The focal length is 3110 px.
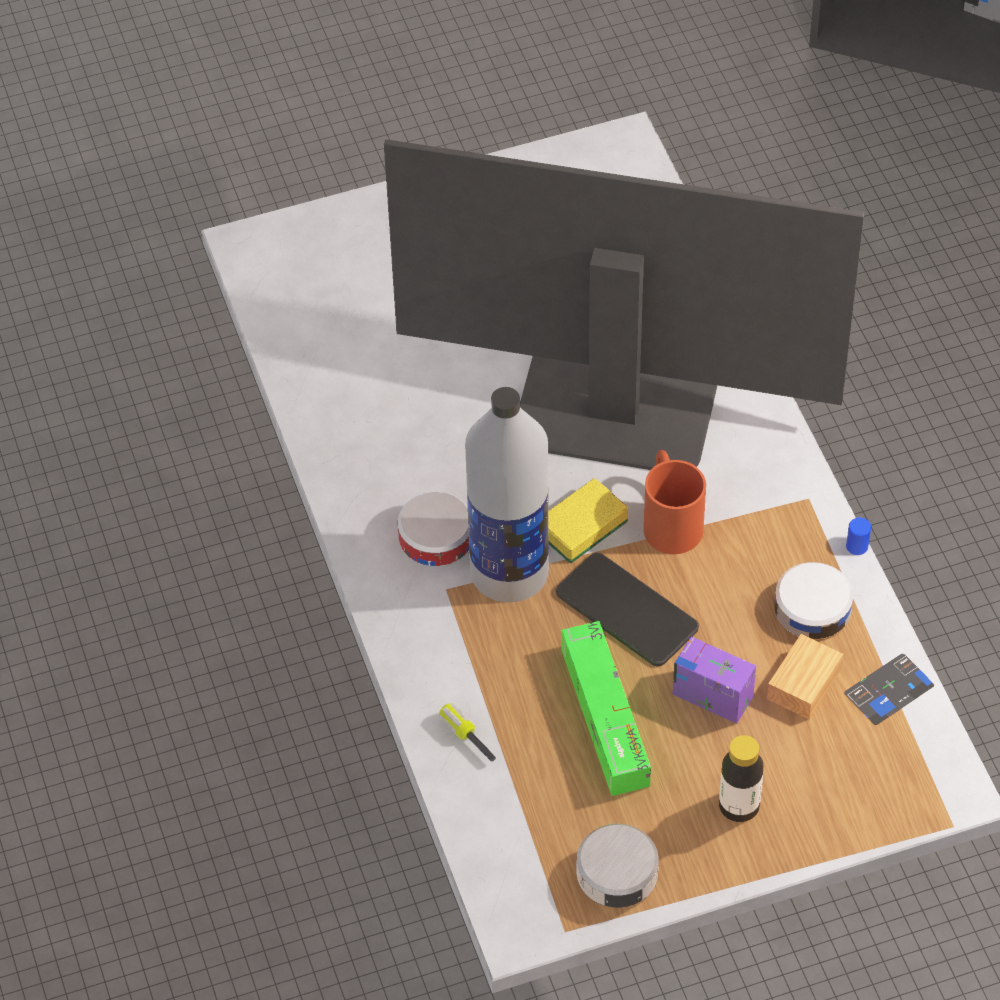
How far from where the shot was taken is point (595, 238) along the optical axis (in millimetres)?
3386

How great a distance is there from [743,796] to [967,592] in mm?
1321

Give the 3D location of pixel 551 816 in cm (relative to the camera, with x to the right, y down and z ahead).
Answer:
(5.5, 33.5, 329.4)

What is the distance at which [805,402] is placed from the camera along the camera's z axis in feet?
15.407

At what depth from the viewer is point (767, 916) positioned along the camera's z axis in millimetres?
4177

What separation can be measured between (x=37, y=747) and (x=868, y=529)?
1419 millimetres

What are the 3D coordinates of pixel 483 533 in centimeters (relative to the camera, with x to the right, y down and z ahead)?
(-1.8, 3.6, 336.9)

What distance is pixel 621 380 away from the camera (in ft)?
11.586

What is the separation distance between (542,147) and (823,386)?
1.869 ft

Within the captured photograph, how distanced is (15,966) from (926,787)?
1421 mm

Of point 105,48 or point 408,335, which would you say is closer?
point 408,335

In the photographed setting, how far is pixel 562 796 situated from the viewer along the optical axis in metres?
3.309

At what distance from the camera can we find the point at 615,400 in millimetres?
3563

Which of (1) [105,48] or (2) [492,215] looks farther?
(1) [105,48]

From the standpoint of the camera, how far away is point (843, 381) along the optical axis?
11.447 feet

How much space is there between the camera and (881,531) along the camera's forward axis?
455.1 cm
